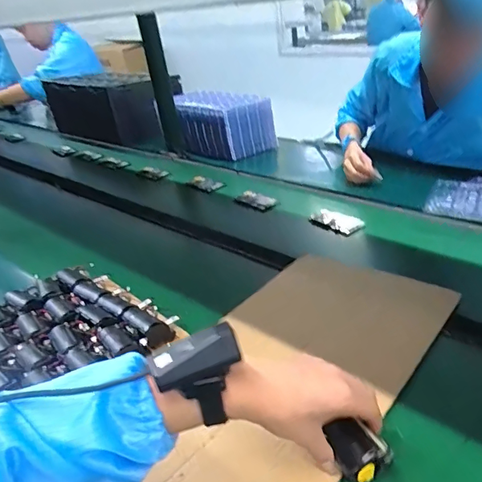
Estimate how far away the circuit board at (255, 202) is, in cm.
111.4
